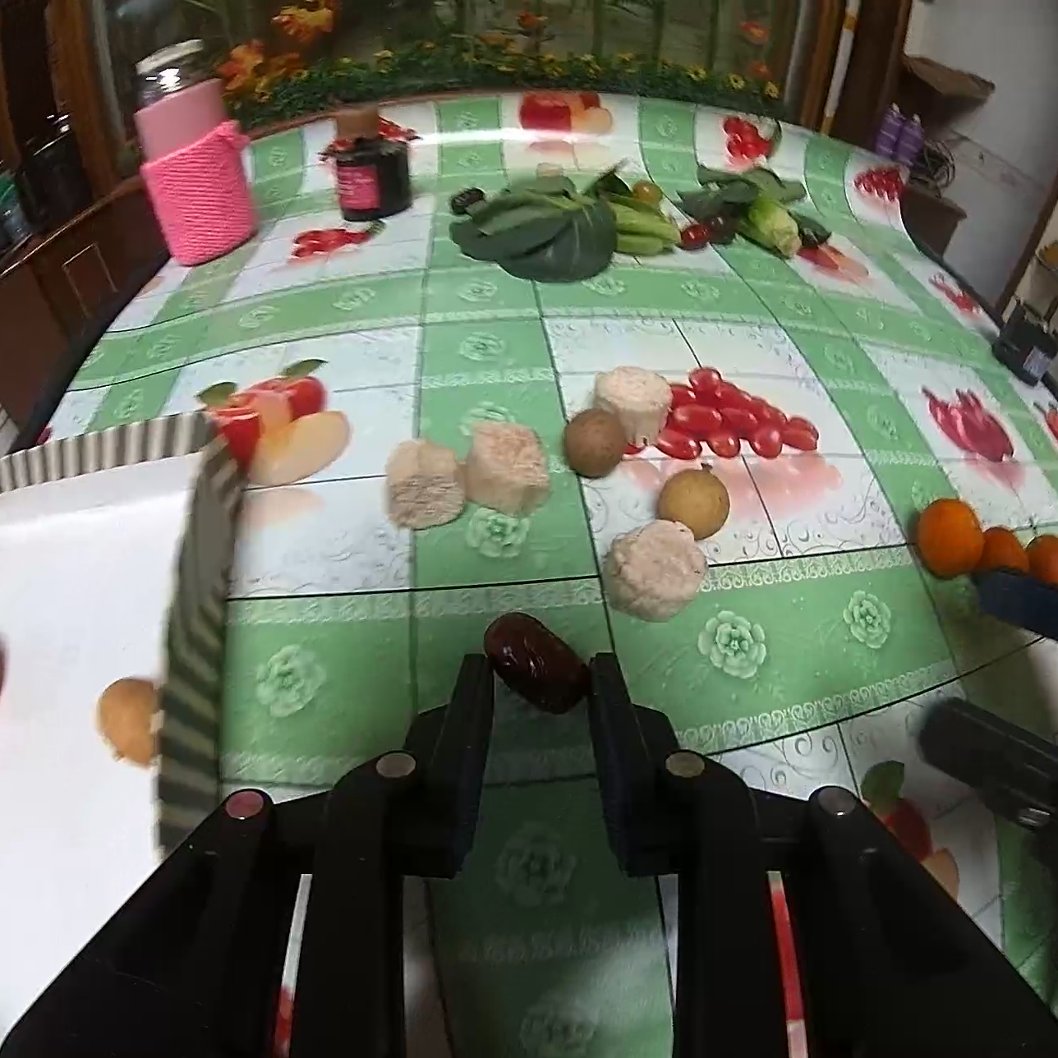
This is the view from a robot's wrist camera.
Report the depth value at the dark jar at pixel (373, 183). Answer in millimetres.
282

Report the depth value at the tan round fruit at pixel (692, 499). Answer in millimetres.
153

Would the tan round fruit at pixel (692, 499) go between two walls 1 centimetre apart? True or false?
False

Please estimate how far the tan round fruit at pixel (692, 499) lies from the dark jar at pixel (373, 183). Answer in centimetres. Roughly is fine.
32

